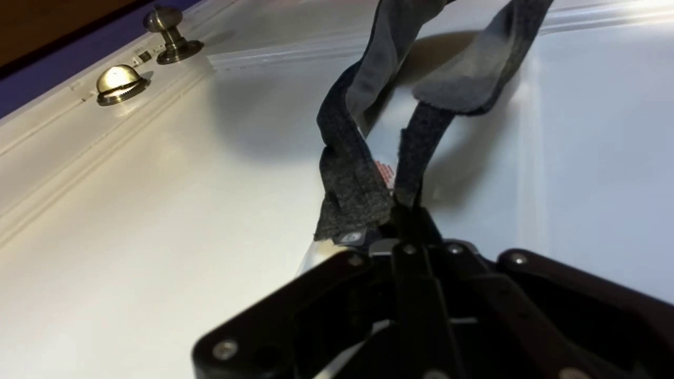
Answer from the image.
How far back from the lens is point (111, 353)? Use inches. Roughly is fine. About 8 inches.
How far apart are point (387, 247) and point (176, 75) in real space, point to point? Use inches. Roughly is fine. About 18 inches.
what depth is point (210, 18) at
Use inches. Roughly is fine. About 27 inches.
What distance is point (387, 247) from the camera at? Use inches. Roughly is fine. About 6 inches.
